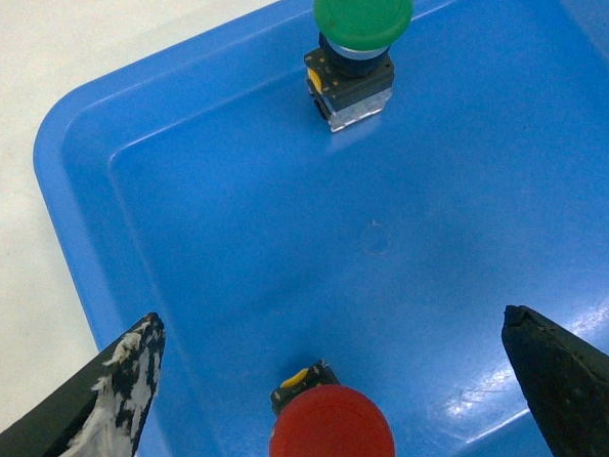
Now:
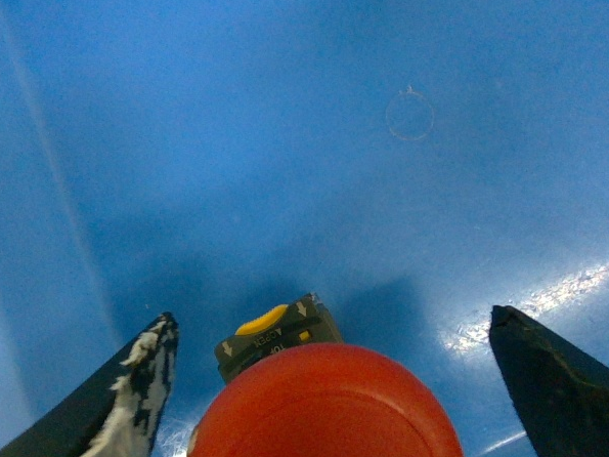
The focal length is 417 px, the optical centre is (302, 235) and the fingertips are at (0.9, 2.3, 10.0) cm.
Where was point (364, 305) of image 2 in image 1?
[358, 370]
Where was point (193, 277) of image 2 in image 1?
[250, 352]
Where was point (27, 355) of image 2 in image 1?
[167, 426]
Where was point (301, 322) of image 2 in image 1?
[316, 377]
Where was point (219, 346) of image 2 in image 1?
[272, 394]
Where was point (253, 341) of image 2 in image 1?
[291, 390]
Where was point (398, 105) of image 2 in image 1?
[367, 232]
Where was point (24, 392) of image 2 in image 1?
[170, 453]
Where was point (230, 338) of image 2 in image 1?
[278, 389]
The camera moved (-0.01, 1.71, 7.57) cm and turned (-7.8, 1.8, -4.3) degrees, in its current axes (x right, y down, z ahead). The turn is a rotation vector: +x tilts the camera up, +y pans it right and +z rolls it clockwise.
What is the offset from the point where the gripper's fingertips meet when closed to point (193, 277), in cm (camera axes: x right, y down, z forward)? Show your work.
Same point in image 1: (250, 352)
Lens distortion: small
Corrected for the turn = (250, 352) rotated by (7.8, -1.8, 4.3) degrees = (232, 289)
Parallax in x = 232 - 193 = 39 px
Pixels from centre = 232 - 302 = -70 px
Depth = (focal length * move right - pixels from centre * move ahead) / parallax = (417 * (-0.01) - (-70) * 7.57) / 39 = (-4.17 - (-529.9)) / 39 = 525.73 / 39 = 13.5 cm
Right of the camera = (x - centre x) * depth / focal length = (193 - 302) * 13.5 / 417 = -3.5 cm
Down from the camera = (y - centre y) * depth / focal length = (277 - 235) * 13.5 / 417 = 1.4 cm
From the fingertips = (right, down, depth) - fingertips = (-3.5, 1.4, 13.5) - (0.9, 2.3, 10.0) = (-4.4, -0.9, 3.5) cm
Would the fingertips close on that exact spot? no
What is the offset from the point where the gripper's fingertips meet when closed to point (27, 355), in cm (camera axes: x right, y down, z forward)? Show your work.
Same point in image 1: (167, 426)
Lens distortion: small
Corrected for the turn = (167, 426) rotated by (7.8, -1.8, 4.3) degrees = (148, 352)
Parallax in x = 148 - 27 = 121 px
Pixels from centre = 148 - 302 = -154 px
Depth = (focal length * move right - pixels from centre * move ahead) / parallax = (417 * (-0.01) - (-154) * 7.57) / 121 = (-4.17 - (-1165.78)) / 121 = 1161.61 / 121 = 9.6 cm
Right of the camera = (x - centre x) * depth / focal length = (27 - 302) * 9.6 / 417 = -6.3 cm
Down from the camera = (y - centre y) * depth / focal length = (355 - 235) * 9.6 / 417 = 2.8 cm
From the fingertips = (right, down, depth) - fingertips = (-6.3, 2.8, 9.6) - (0.9, 2.3, 10.0) = (-7.2, 0.5, -0.4) cm
Would the fingertips close on that exact spot? no
